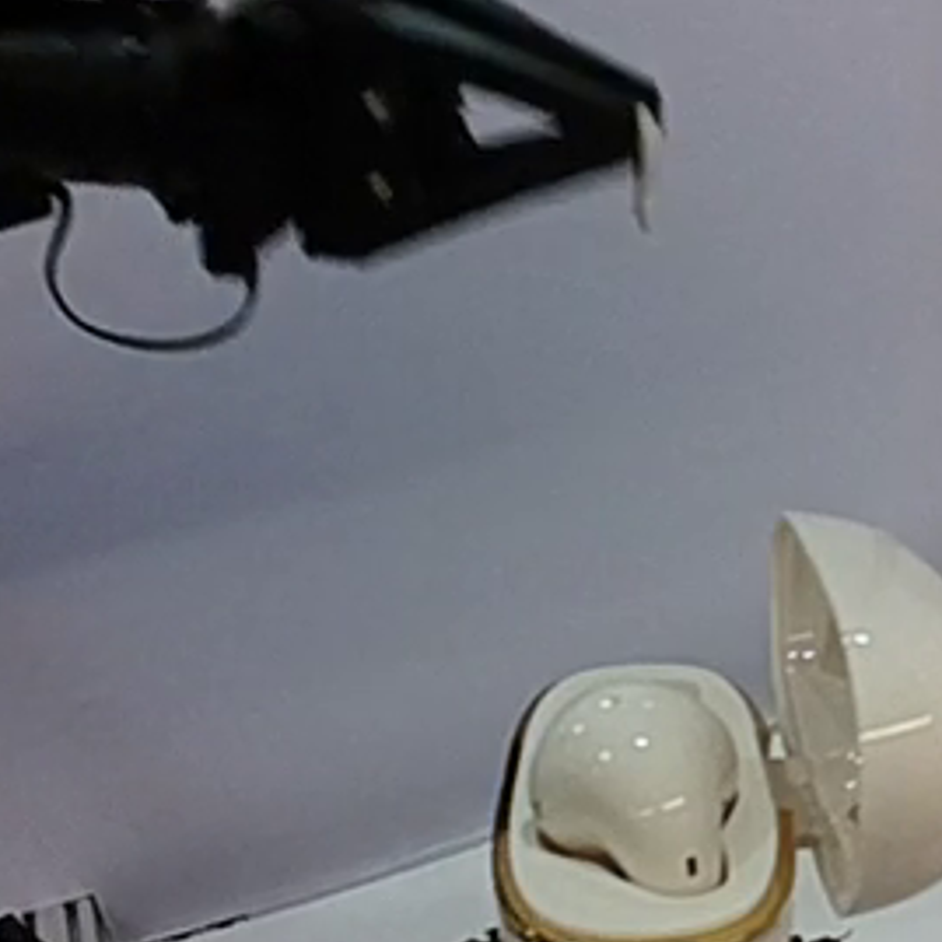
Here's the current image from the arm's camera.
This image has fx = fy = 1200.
How wide is the white earbud at x=632, y=775 from the gripper's point of view? 14 mm
Compute the depth of the white earbud at x=632, y=775 in camera coordinates. 79 mm
